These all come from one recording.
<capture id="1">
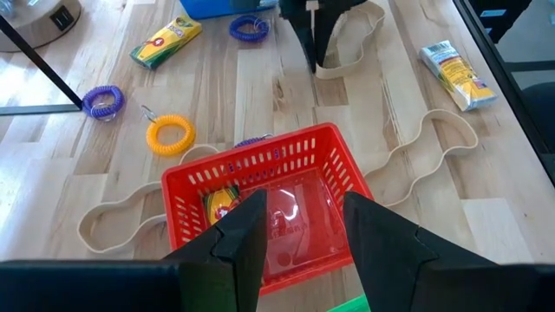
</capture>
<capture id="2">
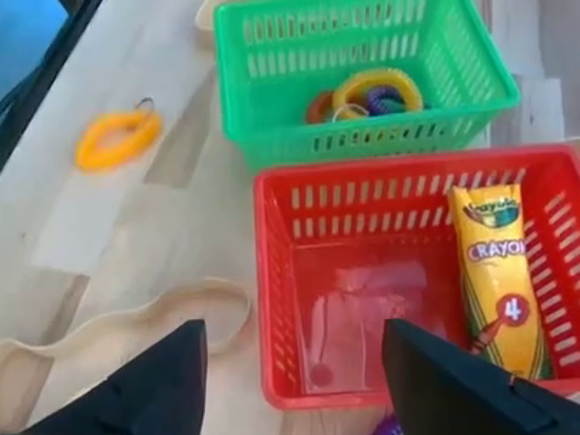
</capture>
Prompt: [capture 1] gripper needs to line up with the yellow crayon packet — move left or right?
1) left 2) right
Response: 1

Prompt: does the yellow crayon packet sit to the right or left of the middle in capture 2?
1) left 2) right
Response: 2

